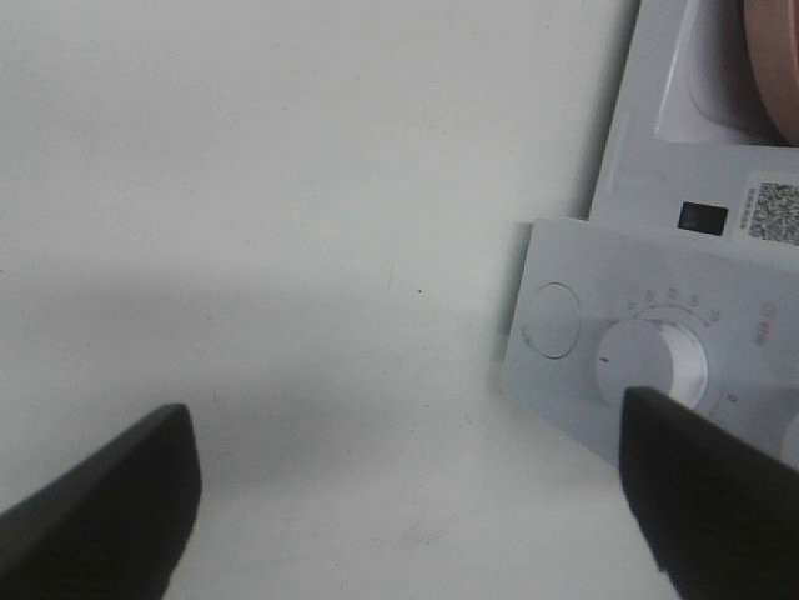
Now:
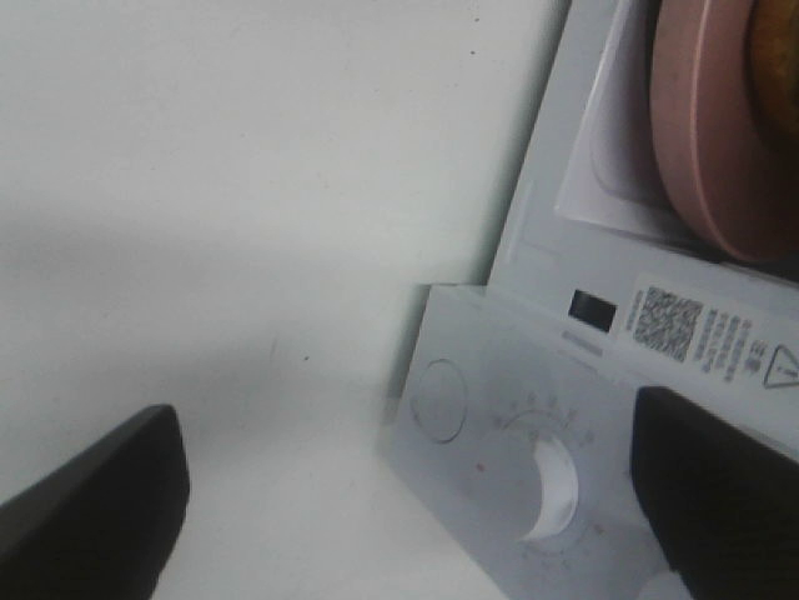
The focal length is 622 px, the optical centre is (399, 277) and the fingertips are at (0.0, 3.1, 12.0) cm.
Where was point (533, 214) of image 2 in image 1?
[632, 142]
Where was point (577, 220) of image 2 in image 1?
[677, 142]
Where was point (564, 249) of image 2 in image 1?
[668, 168]
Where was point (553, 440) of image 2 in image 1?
[678, 325]
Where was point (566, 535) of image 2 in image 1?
[699, 410]
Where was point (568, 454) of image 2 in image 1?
[694, 335]
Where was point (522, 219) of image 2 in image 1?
[620, 151]
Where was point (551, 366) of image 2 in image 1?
[670, 262]
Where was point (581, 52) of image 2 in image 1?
out of view
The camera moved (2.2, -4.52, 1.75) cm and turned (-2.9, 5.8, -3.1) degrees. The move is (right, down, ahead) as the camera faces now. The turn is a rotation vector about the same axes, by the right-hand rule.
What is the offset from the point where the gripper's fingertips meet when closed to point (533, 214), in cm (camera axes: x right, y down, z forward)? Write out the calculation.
Match in image 1: (632, 142)
Lens distortion: small
Corrected for the turn = (632, 142) rotated by (2.9, -5.8, 3.1) degrees = (572, 125)
Disparity in y = 125 − 214 = -89 px
Pixels from centre = 125 − 277 = -152 px
Depth = (focal length × move down − pixels from centre × move ahead) / disparity = (622 × (-4.52) − (-152) × 1.75) / (-89) = (-2811.44 − (-266)) / (-89) = -2545.44 / (-89) = 28.6 cm
Right of the camera = (x − centre x) × depth / focal length = (533 − 399) × 28.6 / 622 = 6.2 cm
Down from the camera = (y − centre y) × depth / focal length = (214 − 277) × 28.6 / 622 = -2.9 cm
From the fingertips = (right, down, depth) − fingertips = (6.2, -2.9, 28.6) − (0.0, 3.1, 12.0) = (6.2, -6.0, 16.6) cm
Is that point where the fingertips would close? no
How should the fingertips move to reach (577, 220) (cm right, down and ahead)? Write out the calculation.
Match in image 1: (677, 142)
Lens distortion: small
Corrected for the turn = (677, 142) rotated by (2.9, -5.8, 3.1) degrees = (615, 128)
Disparity in y = 128 − 220 = -92 px
Pixels from centre = 128 − 277 = -149 px
Depth = (focal length × move down − pixels from centre × move ahead) / disparity = (622 × (-4.52) − (-149) × 1.75) / (-92) = (-2811.44 − (-260.75)) / (-92) = -2550.69 / (-92) = 27.7 cm
Right of the camera = (x − centre x) × depth / focal length = (577 − 399) × 27.7 / 622 = 7.9 cm
Down from the camera = (y − centre y) × depth / focal length = (220 − 277) × 27.7 / 622 = -2.5 cm
From the fingertips = (right, down, depth) − fingertips = (7.9, -2.5, 27.7) − (0.0, 3.1, 12.0) = (7.9, -5.6, 15.7) cm
Is that point where the fingertips would close? no
